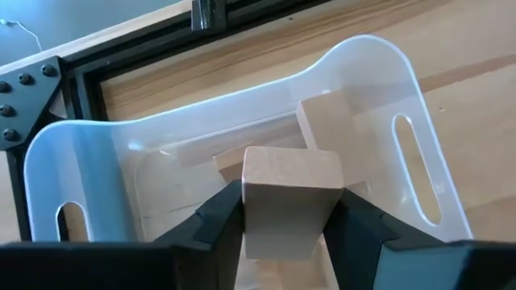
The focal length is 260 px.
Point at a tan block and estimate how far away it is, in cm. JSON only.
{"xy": [291, 181], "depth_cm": 7.9}
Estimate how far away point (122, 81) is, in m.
0.220
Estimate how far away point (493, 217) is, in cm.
18.2
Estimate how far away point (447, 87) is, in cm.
19.5
